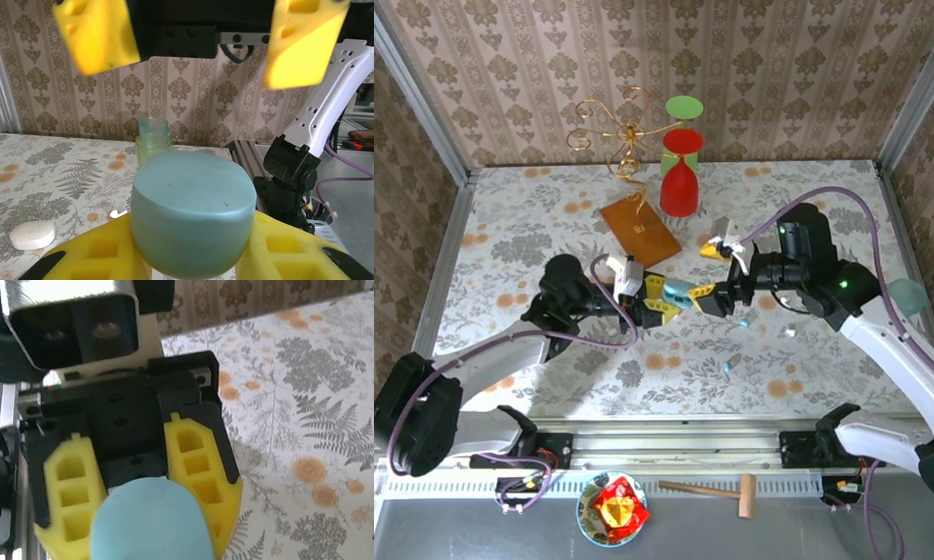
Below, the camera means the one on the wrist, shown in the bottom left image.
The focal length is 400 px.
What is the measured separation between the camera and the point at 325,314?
72.3 centimetres

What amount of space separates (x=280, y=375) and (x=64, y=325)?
517mm

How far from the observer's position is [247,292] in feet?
2.602

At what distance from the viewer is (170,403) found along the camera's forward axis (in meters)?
0.176

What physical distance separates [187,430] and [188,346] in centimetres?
54.3

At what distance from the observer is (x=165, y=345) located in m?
0.708

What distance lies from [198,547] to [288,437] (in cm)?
41.4

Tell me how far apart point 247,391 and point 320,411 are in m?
0.113

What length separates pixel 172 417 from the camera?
173mm

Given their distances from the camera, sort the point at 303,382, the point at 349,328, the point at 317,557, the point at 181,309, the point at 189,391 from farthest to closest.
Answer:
the point at 181,309 → the point at 349,328 → the point at 303,382 → the point at 317,557 → the point at 189,391

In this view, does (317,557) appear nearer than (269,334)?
Yes

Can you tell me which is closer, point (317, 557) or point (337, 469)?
point (317, 557)

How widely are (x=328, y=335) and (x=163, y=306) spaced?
586 mm

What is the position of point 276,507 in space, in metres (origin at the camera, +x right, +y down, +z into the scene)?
(0.104, 0.101, 0.449)

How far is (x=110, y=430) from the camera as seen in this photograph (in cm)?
19.4

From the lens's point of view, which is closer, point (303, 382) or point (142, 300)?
point (142, 300)

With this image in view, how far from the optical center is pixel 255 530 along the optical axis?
43.2 centimetres

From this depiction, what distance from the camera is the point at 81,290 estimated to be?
0.127m

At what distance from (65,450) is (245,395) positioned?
452mm

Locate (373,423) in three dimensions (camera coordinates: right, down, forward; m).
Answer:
(0.253, 0.005, 0.520)

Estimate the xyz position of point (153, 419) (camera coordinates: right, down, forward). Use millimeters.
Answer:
(-16, 0, 196)

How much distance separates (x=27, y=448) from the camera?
164 millimetres

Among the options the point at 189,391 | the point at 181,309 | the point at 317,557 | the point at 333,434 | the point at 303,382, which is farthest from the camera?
the point at 181,309
